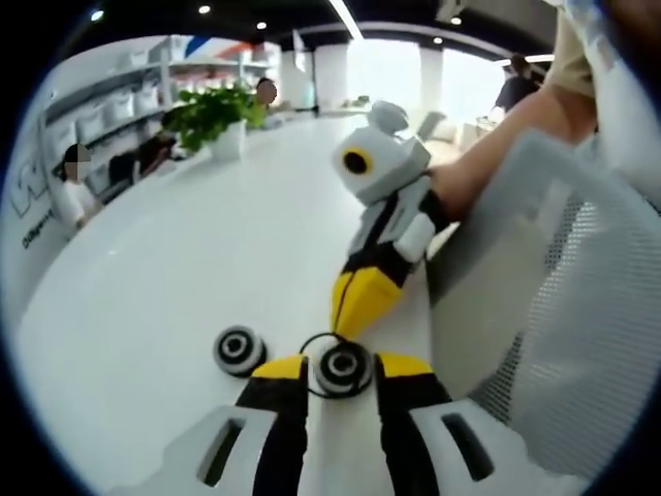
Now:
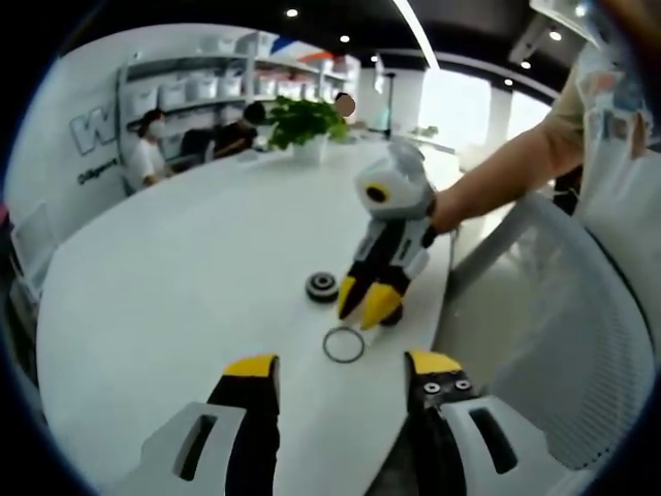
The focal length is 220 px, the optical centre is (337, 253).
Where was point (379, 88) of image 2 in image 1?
[301, 66]
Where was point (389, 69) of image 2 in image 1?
[310, 47]
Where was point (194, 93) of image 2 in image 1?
[112, 116]
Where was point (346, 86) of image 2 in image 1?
[268, 73]
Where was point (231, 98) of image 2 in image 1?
[150, 112]
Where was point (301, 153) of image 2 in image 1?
[217, 149]
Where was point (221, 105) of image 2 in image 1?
[142, 122]
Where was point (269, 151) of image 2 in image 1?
[188, 156]
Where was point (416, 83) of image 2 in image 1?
[340, 56]
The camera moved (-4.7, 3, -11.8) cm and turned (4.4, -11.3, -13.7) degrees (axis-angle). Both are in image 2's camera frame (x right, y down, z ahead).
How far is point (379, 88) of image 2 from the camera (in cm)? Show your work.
Match in image 1: (301, 66)
Lens distortion: too large to triangulate
Estimated depth ≈ 161.7 cm
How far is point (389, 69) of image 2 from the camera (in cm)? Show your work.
Match in image 1: (310, 47)
Lens distortion: too large to triangulate
Estimated depth ≈ 367.9 cm
